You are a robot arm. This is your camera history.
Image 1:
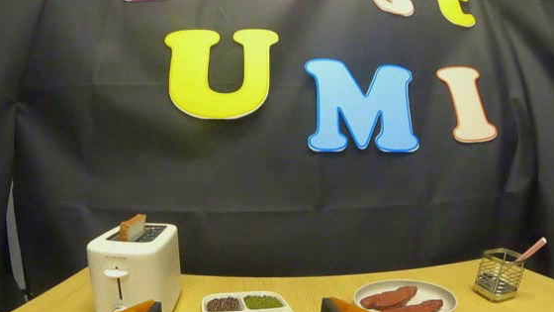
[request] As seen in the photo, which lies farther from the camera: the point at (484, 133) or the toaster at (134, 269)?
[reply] the point at (484, 133)
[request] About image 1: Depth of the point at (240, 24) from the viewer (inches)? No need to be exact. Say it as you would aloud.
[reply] thirty-four inches
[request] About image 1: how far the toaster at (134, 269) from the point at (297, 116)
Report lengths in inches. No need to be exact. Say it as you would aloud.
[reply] twenty-four inches
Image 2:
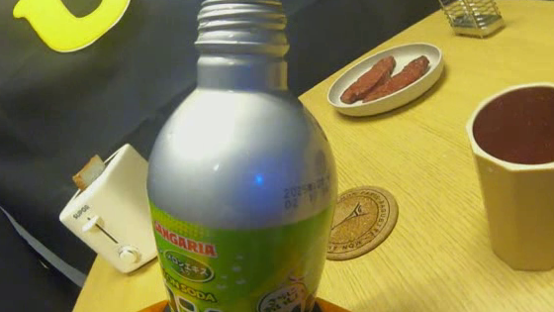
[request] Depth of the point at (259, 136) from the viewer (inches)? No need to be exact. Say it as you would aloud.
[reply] three inches
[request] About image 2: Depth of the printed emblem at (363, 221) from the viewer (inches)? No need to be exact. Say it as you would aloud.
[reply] eleven inches
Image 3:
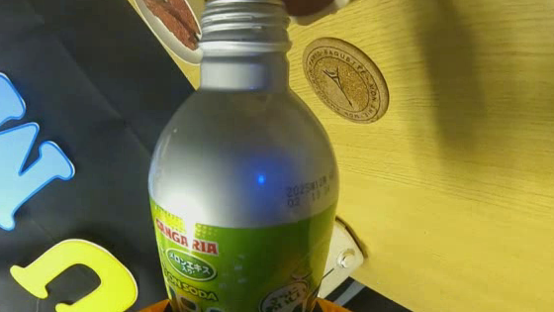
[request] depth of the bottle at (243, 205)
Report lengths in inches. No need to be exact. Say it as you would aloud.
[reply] three inches
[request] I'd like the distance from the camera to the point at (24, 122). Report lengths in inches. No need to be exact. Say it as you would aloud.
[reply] twenty-three inches
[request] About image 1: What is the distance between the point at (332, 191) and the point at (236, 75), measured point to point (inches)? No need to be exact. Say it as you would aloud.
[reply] seventeen inches
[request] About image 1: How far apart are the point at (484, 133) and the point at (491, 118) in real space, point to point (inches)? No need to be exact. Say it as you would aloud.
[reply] three inches
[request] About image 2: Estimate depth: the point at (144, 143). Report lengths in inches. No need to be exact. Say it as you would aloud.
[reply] thirty inches
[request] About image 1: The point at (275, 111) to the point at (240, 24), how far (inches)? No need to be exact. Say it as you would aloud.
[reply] thirteen inches
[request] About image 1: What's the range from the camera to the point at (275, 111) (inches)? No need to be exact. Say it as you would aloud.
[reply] thirty-three inches
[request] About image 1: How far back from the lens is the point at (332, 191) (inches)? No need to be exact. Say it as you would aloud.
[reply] thirty-three inches
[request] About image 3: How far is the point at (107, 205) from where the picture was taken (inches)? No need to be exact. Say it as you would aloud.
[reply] twenty-seven inches
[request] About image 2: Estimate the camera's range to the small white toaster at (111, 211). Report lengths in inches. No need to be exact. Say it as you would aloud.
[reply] sixteen inches
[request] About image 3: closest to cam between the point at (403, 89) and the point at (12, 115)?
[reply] the point at (403, 89)
